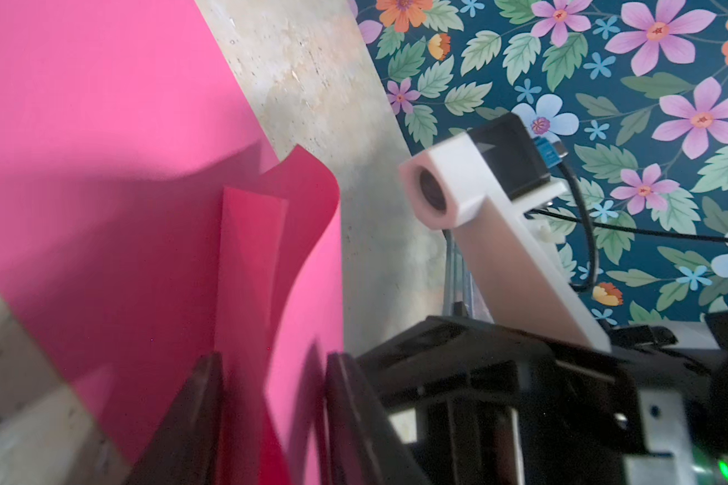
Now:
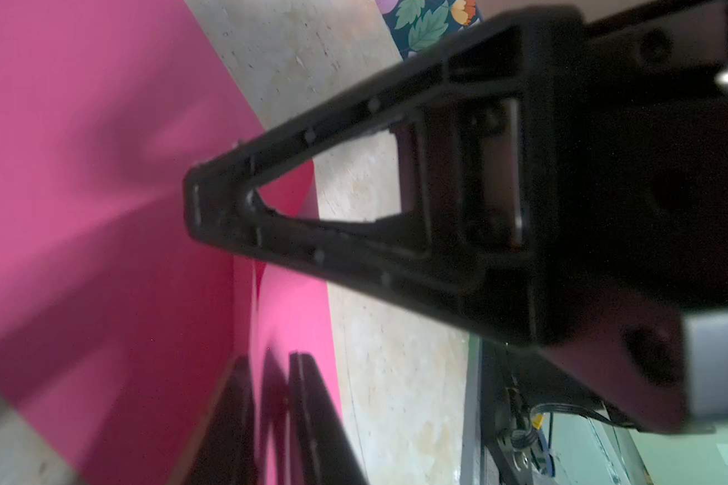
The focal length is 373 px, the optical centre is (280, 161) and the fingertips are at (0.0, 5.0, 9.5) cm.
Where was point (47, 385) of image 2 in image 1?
[75, 339]
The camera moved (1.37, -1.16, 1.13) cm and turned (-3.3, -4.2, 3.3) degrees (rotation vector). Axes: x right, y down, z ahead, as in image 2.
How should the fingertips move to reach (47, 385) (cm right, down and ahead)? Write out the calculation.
In image 1: (75, 339)
Lens distortion: small
Without the rotation = (75, 339) rotated by (3.3, 4.2, -3.3) degrees = (123, 318)
Parallax in x = 123 - 47 = 76 px
Pixels from centre = 123 - 280 = -157 px
Depth = (focal length * move right - pixels from centre * move ahead) / parallax = (373 * 1.37 - (-157) * 1.13) / 76 = (511.01 - (-177.41)) / 76 = 688.42 / 76 = 9.1 cm
Right of the camera ≈ -5.7 cm
Down from the camera ≈ 5.1 cm
Offset = (right, down, depth) - fingertips = (-5.7, 5.1, 9.1) - (0.0, 5.0, 9.5) = (-5.7, 0.1, -0.4) cm
Would the fingertips close on that exact spot? no
